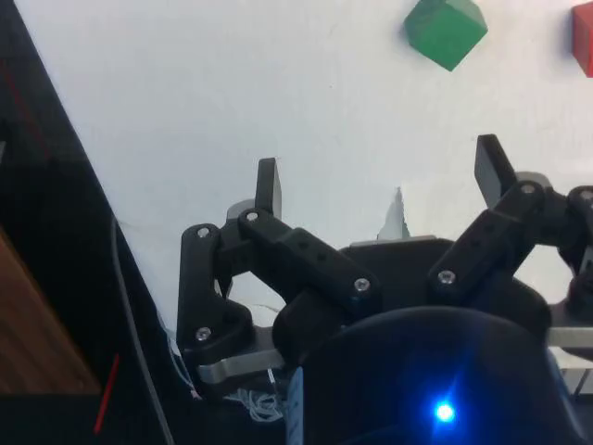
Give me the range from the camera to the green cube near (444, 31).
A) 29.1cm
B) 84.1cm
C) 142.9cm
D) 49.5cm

D)

